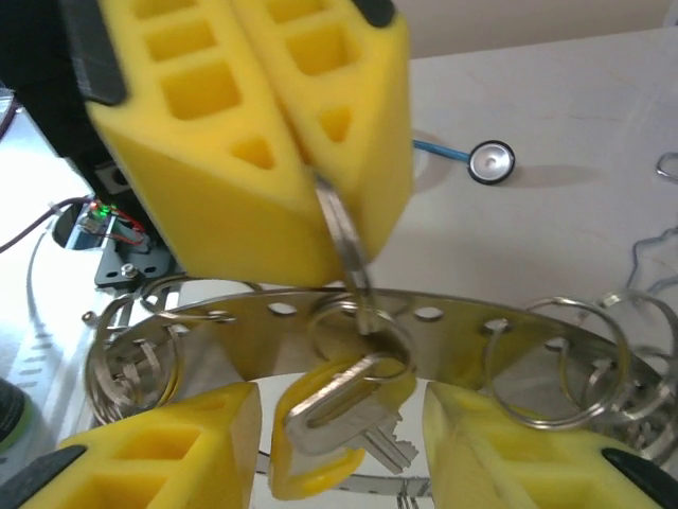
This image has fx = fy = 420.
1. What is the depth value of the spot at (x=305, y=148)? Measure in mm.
~57mm.
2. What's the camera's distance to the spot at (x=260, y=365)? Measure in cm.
~8.9cm.
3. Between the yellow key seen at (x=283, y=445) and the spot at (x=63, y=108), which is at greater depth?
The spot at (x=63, y=108).
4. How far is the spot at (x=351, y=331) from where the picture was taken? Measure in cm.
~7.9cm.
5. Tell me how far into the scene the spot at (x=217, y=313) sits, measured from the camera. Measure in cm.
~7.9cm.
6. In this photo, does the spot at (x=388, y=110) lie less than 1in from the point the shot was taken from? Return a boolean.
False
